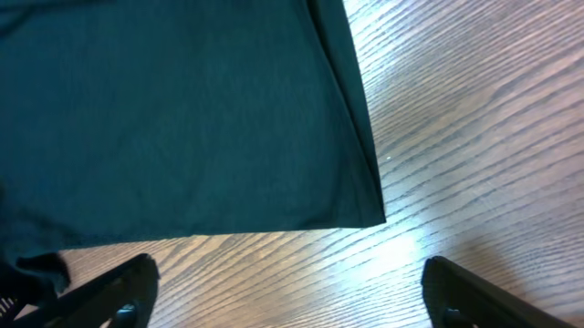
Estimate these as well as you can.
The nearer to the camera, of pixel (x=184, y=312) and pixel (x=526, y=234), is pixel (x=526, y=234).
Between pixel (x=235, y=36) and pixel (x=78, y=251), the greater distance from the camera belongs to pixel (x=78, y=251).
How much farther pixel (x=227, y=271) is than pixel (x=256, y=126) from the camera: 5.3 cm.
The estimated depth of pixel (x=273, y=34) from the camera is 22.1 cm.
